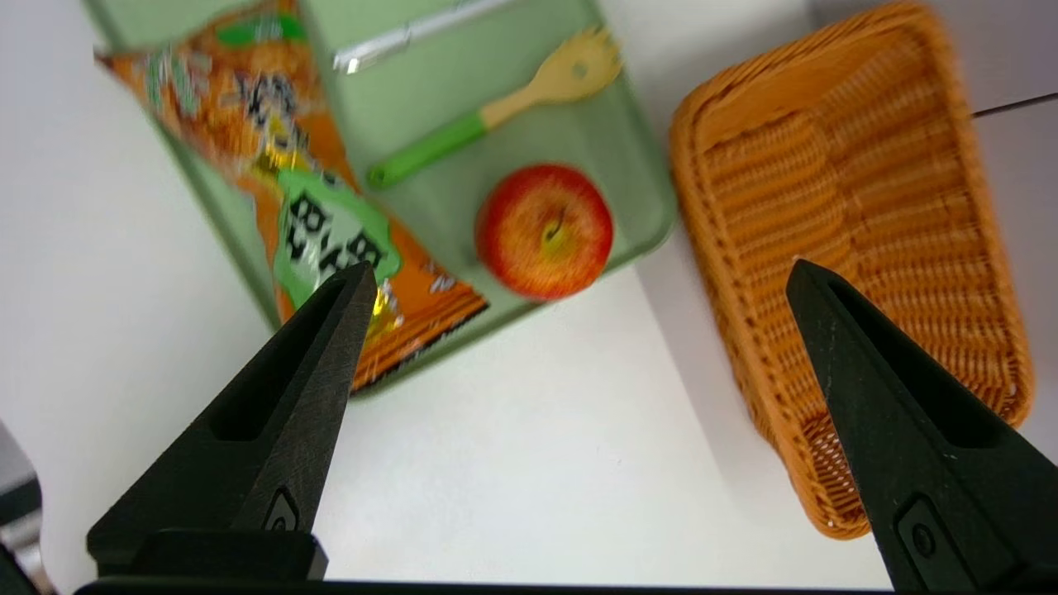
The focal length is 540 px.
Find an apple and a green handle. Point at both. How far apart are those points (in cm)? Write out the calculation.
Apple: pixel (545, 221), depth ≈ 28.7 cm
Green handle: pixel (460, 130), depth ≈ 32.8 cm
Gap in the image plane ≈ 8.0 cm
Depth gap = 32.8 - 28.7 = 4.1 cm
Distance = √(gap in the image plane² + depth gap²) = √(8.0² + 4.1²) = 9.0 cm
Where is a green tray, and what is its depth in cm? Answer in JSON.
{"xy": [464, 67], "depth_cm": 33.5}
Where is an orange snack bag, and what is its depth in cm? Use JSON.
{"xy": [229, 88], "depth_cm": 26.0}
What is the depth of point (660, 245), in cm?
38.6
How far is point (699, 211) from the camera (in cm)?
29.2
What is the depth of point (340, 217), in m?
0.256
